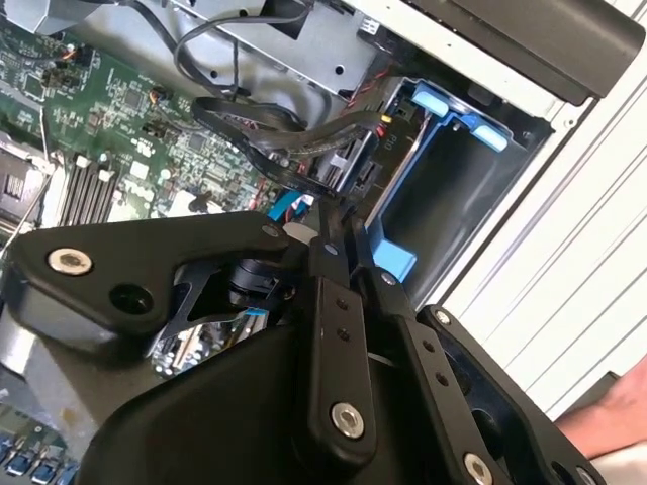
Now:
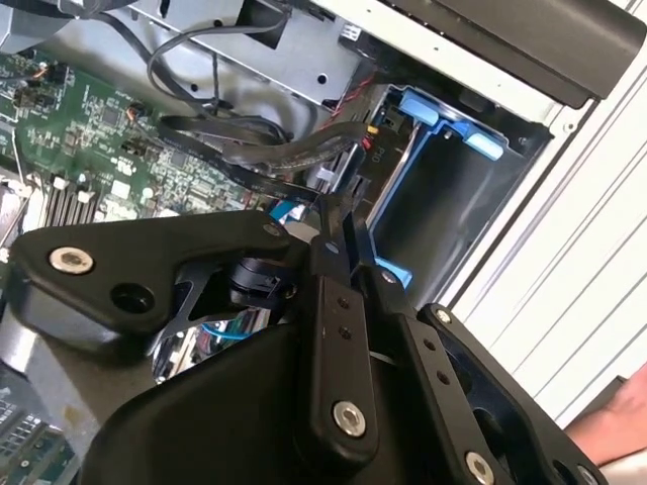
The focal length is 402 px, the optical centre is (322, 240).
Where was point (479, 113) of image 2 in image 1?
[486, 107]
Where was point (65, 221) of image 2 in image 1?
[84, 198]
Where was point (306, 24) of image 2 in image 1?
[327, 17]
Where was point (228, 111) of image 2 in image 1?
[246, 98]
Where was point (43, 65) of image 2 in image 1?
[71, 47]
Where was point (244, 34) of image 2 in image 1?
[267, 24]
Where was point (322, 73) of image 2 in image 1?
[340, 64]
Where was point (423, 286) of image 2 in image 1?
[425, 270]
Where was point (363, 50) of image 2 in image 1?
[380, 43]
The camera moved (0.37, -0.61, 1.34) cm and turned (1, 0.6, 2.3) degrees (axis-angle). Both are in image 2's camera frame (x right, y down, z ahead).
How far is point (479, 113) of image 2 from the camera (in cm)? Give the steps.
In image 1: (486, 107)
Lens distortion: small
With the camera's turn undone = (486, 107) rotated by (-1, -0.6, -2.3) degrees = (475, 109)
Shift in x = 475 - 479 = -4 px, too small to triangulate
Depth by eye ≈ 16.8 cm
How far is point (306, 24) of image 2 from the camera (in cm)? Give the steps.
In image 1: (327, 17)
Lens distortion: small
With the camera's turn undone = (327, 17) rotated by (-1, -0.6, -2.3) degrees = (314, 26)
Shift in x = 314 - 306 = 8 px, too small to triangulate
Depth by eye ≈ 20.6 cm
